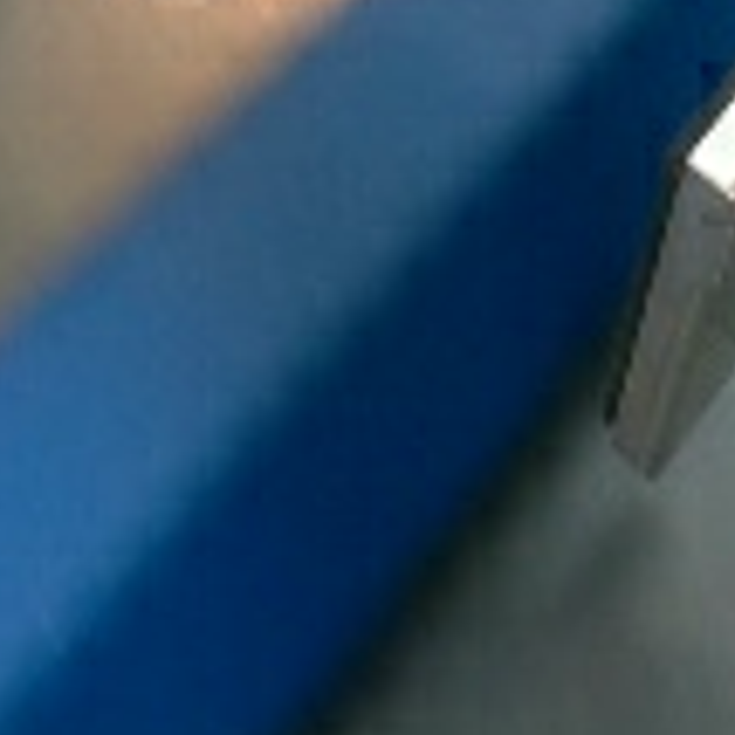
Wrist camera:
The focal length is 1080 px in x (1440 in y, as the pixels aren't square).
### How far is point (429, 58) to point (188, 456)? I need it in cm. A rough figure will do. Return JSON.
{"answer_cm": 5}

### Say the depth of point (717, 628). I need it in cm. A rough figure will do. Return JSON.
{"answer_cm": 14}

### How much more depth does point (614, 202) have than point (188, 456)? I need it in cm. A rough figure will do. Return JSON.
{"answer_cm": 3}

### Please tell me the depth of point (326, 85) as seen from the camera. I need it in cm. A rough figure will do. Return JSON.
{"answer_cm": 12}

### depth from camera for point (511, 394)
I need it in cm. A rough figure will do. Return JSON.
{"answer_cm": 13}

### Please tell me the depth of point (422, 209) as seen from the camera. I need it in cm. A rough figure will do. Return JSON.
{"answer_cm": 12}

